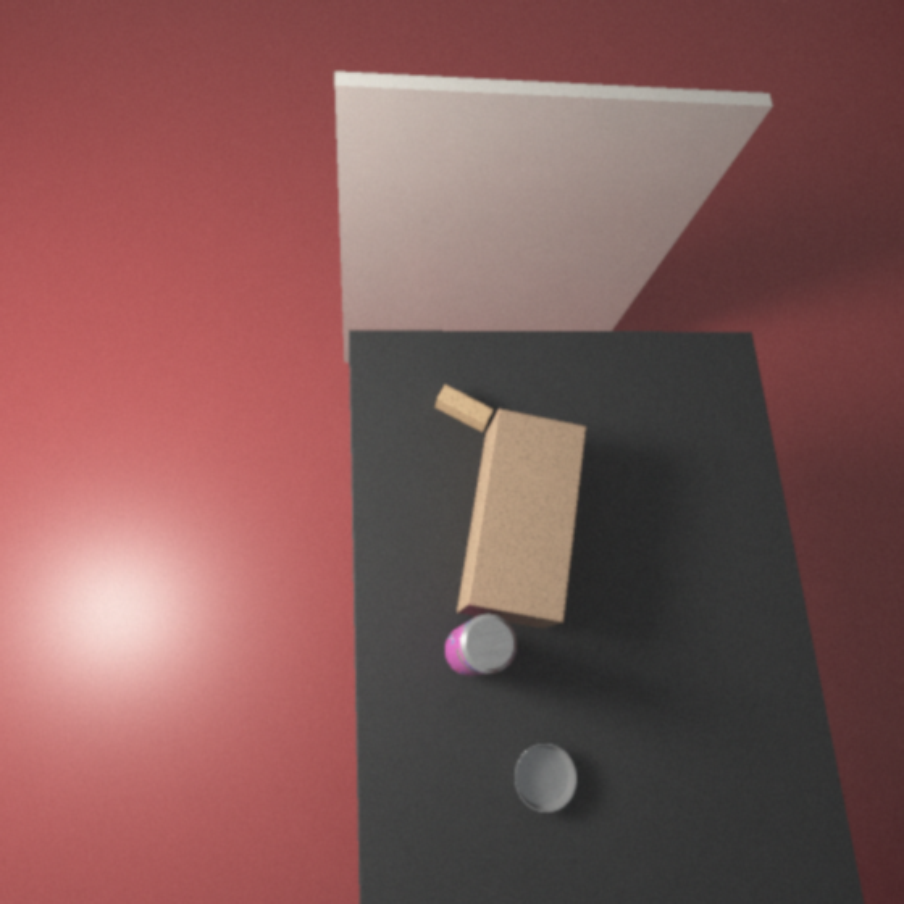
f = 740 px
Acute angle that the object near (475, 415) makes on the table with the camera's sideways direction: 27 degrees
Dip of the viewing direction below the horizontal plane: 71 degrees
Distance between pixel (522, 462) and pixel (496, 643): 20.1 cm
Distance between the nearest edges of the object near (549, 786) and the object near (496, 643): 8.9 cm
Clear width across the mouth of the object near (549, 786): 6.3 cm
